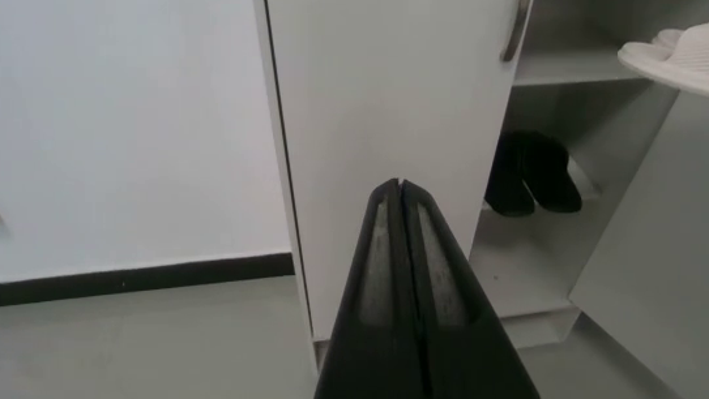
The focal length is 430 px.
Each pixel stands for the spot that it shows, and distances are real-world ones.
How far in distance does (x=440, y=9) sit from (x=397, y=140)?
15.3 cm

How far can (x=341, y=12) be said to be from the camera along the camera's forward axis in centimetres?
40.8

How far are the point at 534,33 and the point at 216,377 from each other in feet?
3.031

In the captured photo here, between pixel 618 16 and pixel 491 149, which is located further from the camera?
pixel 618 16

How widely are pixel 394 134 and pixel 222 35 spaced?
40.0cm

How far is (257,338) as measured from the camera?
98.9 centimetres

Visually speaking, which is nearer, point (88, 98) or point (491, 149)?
point (491, 149)

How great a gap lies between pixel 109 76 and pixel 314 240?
0.479 m

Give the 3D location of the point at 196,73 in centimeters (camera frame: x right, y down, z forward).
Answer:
(-27.9, -22.2, 76.5)

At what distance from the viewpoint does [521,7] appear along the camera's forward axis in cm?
42.3

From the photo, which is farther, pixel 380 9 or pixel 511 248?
pixel 511 248

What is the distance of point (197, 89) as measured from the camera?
782 mm

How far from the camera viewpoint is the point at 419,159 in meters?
0.544

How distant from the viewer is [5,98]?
0.750m

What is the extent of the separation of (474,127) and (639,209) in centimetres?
37.2

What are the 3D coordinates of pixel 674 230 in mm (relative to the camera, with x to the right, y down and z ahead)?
(498, 48, 642)

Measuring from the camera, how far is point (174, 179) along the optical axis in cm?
89.6

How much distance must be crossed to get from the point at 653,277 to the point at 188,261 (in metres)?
0.977

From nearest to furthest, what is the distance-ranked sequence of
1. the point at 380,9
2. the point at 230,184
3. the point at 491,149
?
the point at 380,9 < the point at 491,149 < the point at 230,184

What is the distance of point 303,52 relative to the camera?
0.426 m

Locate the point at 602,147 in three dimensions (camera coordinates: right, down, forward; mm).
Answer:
(456, -95, 768)

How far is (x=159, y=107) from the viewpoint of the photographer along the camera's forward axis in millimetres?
794

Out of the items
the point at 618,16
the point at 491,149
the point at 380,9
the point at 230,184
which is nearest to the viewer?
the point at 380,9
